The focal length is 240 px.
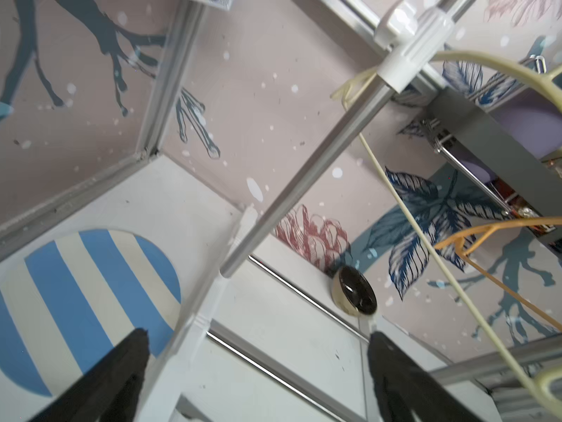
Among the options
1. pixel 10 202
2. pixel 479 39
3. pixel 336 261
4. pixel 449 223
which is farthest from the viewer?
pixel 336 261

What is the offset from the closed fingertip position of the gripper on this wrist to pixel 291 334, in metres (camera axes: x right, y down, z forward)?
(0.026, 0.168, 0.356)

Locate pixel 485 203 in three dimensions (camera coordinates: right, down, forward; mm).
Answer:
(423, -16, 532)

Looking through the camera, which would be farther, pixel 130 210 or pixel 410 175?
pixel 410 175

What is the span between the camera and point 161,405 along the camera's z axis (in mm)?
245

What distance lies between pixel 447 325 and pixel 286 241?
0.522 m

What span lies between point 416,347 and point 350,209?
0.405m

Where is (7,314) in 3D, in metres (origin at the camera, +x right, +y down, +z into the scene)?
(-0.298, 0.106, 0.233)

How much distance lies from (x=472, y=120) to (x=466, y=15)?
205 millimetres

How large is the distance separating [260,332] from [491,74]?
1.858 feet

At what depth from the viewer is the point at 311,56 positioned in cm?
43.1

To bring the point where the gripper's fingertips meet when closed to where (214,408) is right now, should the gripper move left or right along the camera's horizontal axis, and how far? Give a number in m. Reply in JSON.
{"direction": "left", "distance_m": 0.079}

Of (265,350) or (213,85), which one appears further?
(213,85)

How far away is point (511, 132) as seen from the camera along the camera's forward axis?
0.964 ft

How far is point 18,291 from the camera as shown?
0.247m

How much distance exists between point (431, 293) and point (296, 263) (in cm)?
39.5

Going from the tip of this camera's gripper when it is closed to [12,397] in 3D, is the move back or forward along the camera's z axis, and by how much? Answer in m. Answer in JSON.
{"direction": "forward", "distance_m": 0.113}

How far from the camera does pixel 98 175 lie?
0.441m

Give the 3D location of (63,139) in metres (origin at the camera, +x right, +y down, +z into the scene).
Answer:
(-0.326, -0.100, 0.322)

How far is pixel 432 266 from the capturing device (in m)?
0.643

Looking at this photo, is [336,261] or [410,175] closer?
[410,175]

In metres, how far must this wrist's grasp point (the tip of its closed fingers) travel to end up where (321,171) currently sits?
0.196

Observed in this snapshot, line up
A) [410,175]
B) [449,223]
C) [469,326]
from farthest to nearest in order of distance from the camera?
[469,326] → [449,223] → [410,175]

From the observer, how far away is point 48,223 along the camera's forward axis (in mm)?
319

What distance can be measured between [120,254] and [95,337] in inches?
4.28

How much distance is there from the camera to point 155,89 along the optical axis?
17.95 inches

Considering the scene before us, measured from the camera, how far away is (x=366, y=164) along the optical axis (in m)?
0.529
